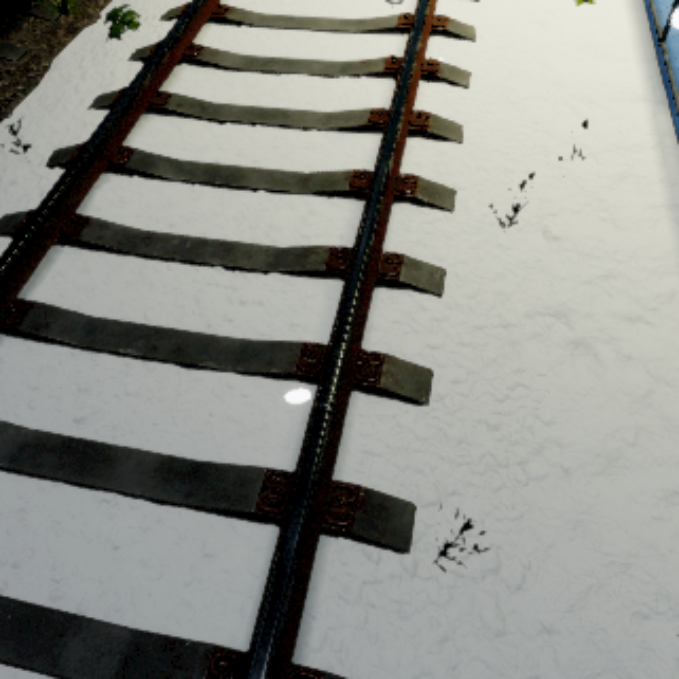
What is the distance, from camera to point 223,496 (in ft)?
10.6

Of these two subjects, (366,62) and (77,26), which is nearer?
(366,62)

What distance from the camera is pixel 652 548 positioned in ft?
10.6

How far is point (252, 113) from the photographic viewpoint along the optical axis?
5187 mm

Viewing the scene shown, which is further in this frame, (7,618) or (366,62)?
(366,62)

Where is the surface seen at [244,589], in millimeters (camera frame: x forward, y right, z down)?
(3032, -417, 1052)

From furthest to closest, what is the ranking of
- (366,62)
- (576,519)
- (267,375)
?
(366,62) > (267,375) > (576,519)

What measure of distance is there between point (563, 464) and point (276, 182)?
8.50 feet

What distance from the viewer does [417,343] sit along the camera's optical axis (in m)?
3.81

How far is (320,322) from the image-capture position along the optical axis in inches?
153

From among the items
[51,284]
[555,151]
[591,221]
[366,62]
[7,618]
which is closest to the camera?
[7,618]

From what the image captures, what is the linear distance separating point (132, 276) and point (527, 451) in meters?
2.54

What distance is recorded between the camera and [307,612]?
298 centimetres

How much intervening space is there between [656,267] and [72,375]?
3.54 m

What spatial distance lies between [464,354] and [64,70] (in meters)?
4.59

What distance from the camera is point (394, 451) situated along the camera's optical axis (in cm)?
341

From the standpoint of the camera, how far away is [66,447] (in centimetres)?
344

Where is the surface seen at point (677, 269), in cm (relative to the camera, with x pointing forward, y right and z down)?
(423, 207, -45)

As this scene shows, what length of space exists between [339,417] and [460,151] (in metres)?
2.46

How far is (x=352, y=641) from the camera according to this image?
2911 millimetres

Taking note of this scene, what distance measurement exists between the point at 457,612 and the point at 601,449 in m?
1.13

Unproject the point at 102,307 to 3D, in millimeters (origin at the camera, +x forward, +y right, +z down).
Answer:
(4025, -1434, -208)
